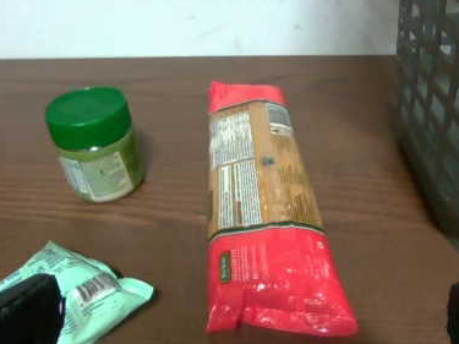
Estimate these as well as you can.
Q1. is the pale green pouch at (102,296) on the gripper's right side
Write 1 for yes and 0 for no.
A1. 0

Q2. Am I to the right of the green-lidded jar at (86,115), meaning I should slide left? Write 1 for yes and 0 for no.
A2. 1

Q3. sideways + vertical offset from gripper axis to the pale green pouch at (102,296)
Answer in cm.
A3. Left by 9.1 centimetres and down by 10.9 centimetres

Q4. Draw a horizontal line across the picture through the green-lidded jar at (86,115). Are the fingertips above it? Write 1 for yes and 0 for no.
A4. 0

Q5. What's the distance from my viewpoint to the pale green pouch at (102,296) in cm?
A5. Around 24.0 centimetres

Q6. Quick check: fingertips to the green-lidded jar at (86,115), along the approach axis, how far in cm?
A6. Around 22.7 centimetres

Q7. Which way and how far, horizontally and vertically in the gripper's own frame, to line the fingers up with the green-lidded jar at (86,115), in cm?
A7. Left by 13.3 centimetres and down by 3.7 centimetres

